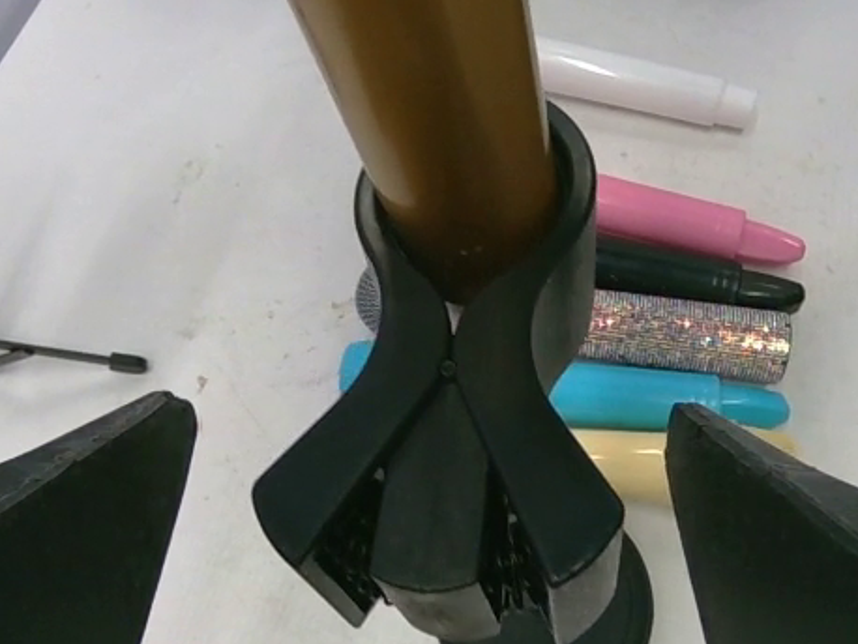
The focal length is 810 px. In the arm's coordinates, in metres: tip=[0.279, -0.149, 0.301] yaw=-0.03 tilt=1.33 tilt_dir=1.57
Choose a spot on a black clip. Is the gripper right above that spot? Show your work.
Black clip: at (469, 351)
Spot straight below the gripper: (424, 416)
Offset right in the picture ~ 0.011 m
Offset up in the picture ~ 0.001 m
Picture right, in the arm's axes = (cos(yaw), sin(yaw)) = (cos(-0.03), sin(-0.03)) = (1.000, -0.030)
Picture up, in the arm's axes = (-sin(yaw), cos(yaw)) = (0.030, 1.000)
Move = offset right * picture right + offset up * picture up = 0.011 * (1.000, -0.030) + 0.001 * (0.030, 1.000) = (0.011, 0.001) m
Target = tip + move = (0.279, -0.149) + (0.011, 0.001) = (0.290, -0.148) m
Distance to move = sqrt(0.011**2 + 0.001**2) = 0.011 m
Lined up (within 0.02 m)? 0.011 < 0.02, so yes
